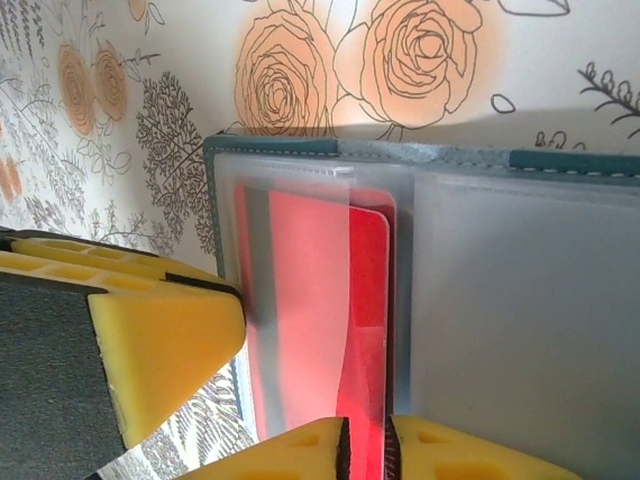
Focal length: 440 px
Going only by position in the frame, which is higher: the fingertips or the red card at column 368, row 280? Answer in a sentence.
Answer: The red card at column 368, row 280 is higher in the frame.
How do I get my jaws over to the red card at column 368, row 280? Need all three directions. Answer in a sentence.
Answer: 0.0 cm right, 3.3 cm up and 0.7 cm forward to get there.
